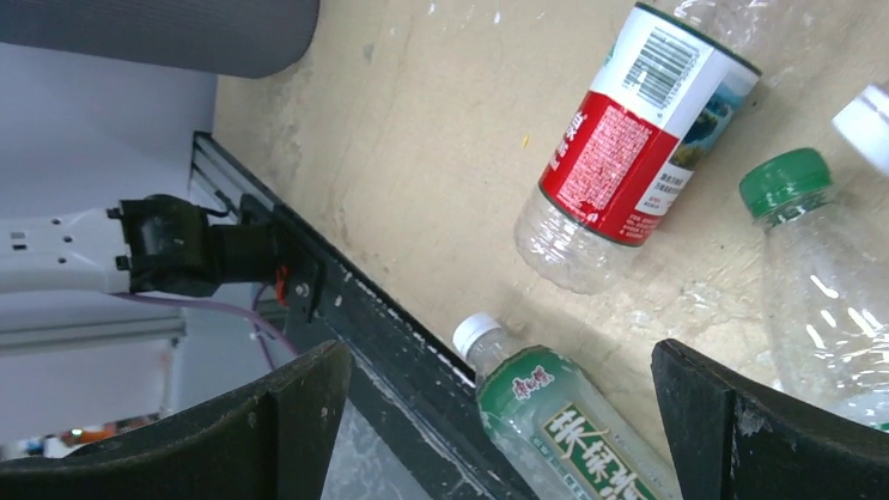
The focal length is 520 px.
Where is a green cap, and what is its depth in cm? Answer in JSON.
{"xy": [789, 178], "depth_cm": 19.2}
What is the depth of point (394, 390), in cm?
44.4
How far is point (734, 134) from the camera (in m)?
0.246
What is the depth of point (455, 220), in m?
0.384
